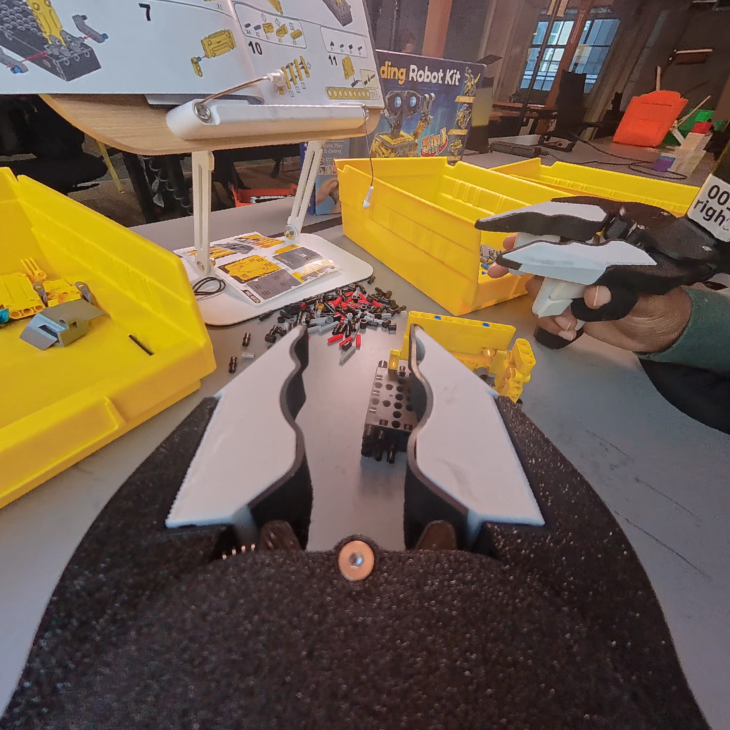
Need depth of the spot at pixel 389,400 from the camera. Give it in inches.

about 8.6 inches

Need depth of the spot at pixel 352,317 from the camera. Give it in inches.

about 12.6 inches

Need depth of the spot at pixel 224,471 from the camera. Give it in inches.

about 2.8 inches

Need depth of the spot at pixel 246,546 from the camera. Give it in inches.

about 2.6 inches

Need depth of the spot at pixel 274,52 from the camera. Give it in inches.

about 9.9 inches

